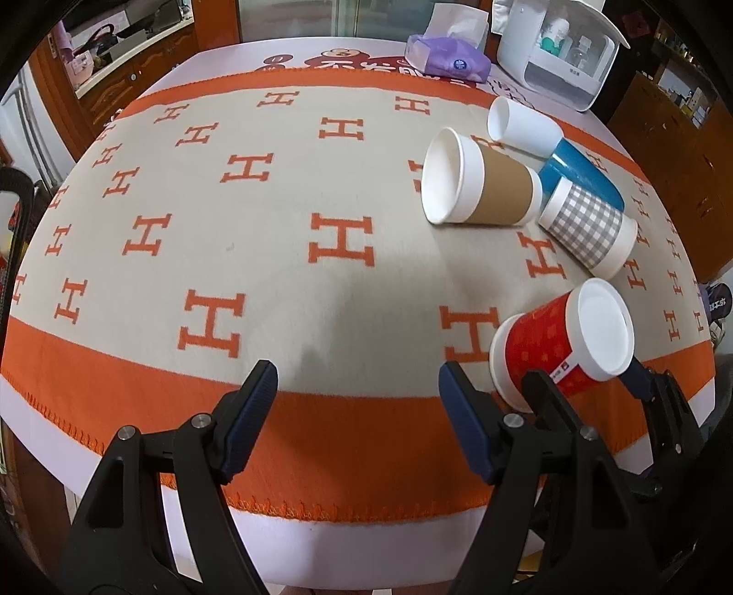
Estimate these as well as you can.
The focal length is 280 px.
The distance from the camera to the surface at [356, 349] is 17.1 cm.
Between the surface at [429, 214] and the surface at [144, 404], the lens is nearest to the surface at [144, 404].
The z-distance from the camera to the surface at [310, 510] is 12.4 cm.
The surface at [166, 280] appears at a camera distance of 18.0 cm.
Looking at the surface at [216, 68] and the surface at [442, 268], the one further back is the surface at [216, 68].
